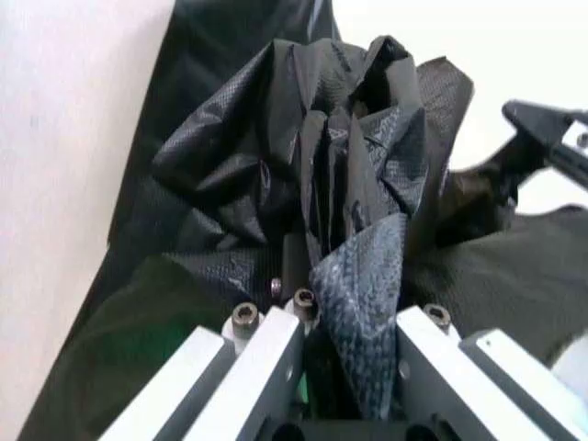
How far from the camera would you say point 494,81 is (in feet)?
1.882

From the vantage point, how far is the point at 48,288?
0.394 metres

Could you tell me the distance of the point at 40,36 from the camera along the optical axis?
32.2 cm

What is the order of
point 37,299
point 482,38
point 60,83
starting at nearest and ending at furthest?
point 60,83 → point 37,299 → point 482,38

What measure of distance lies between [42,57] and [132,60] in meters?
0.090

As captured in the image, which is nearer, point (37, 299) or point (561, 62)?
point (37, 299)

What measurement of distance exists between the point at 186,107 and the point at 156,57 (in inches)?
2.42

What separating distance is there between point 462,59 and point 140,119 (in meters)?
0.537

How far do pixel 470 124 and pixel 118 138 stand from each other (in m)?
0.610

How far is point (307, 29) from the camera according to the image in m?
0.398

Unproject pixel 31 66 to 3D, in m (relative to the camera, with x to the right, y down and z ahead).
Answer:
(-0.288, -0.129, 0.327)

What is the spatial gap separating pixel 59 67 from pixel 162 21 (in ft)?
0.395

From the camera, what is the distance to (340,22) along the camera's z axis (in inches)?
17.73

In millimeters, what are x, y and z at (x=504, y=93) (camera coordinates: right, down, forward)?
(424, -194, 590)

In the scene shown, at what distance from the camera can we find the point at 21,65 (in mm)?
324

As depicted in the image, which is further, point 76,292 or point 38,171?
point 76,292

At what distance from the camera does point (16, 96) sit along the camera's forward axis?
12.98 inches

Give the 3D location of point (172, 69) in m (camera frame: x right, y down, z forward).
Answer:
(-0.139, -0.133, 0.343)

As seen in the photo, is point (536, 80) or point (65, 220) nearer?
point (65, 220)

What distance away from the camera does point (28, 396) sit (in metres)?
0.421

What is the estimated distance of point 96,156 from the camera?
0.373m

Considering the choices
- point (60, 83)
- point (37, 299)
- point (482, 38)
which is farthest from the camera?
point (482, 38)

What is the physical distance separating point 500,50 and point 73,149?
708 millimetres
